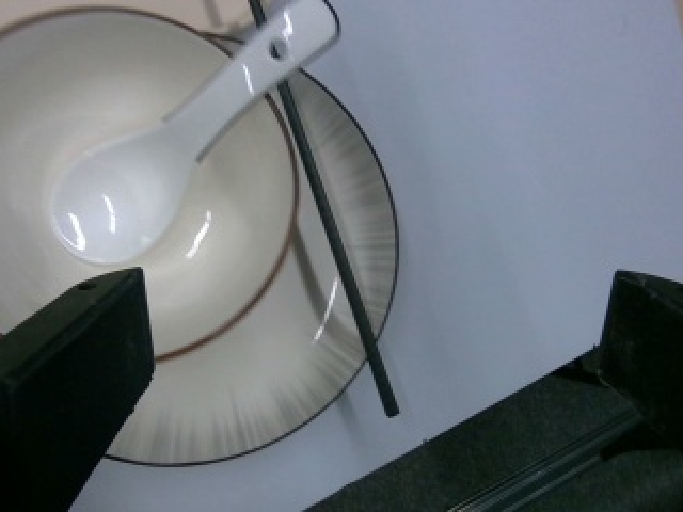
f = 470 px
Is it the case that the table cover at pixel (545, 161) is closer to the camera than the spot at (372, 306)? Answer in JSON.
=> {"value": false}
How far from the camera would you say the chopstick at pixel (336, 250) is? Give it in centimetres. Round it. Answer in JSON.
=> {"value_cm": 21}
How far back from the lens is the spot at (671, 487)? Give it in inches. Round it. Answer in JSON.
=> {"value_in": 46}
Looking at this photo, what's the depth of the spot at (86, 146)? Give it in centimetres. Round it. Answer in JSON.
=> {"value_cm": 18}
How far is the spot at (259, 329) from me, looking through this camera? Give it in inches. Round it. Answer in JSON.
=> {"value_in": 9}
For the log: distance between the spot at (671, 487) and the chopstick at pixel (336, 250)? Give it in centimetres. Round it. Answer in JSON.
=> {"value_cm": 139}
